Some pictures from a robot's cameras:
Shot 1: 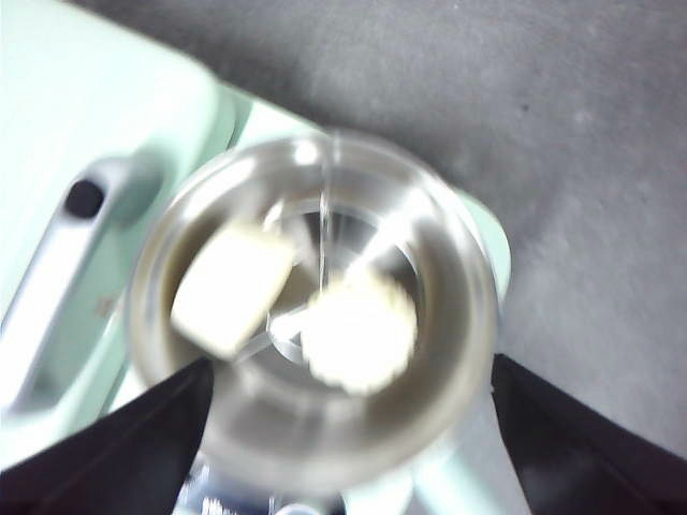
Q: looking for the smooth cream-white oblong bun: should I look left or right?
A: left
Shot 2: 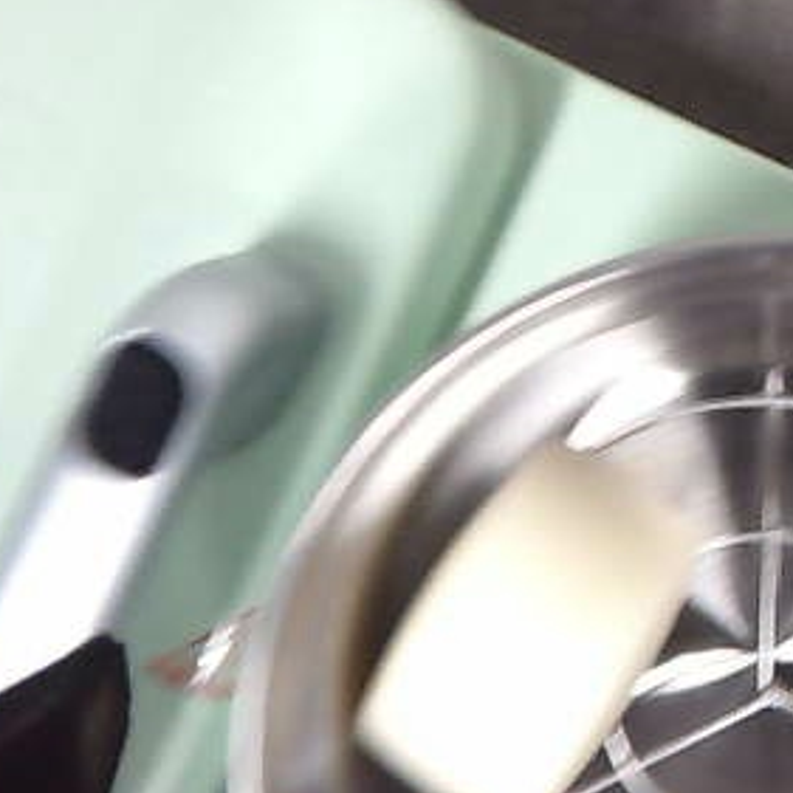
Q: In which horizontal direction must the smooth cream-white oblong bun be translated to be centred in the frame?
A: left
